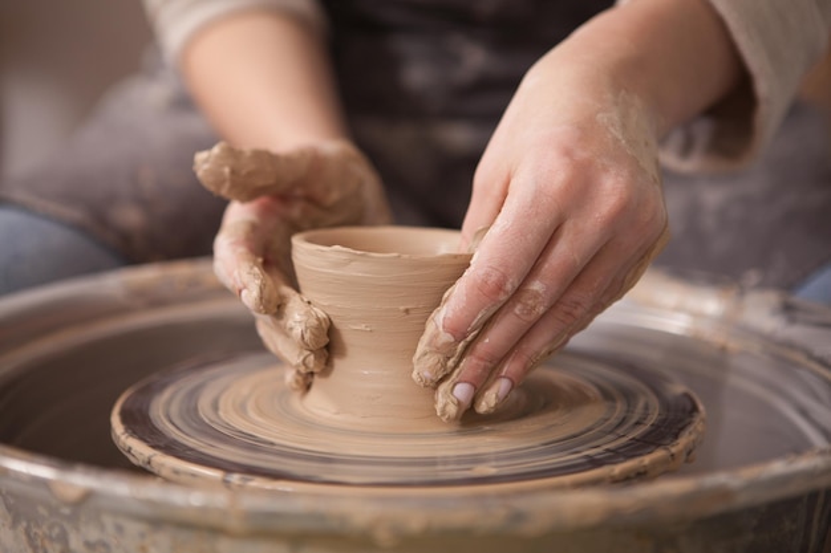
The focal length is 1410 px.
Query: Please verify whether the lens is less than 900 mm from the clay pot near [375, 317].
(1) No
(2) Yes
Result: 2
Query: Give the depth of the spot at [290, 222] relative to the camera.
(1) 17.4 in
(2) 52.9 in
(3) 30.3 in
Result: 3
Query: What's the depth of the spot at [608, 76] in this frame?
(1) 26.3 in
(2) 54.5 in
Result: 1
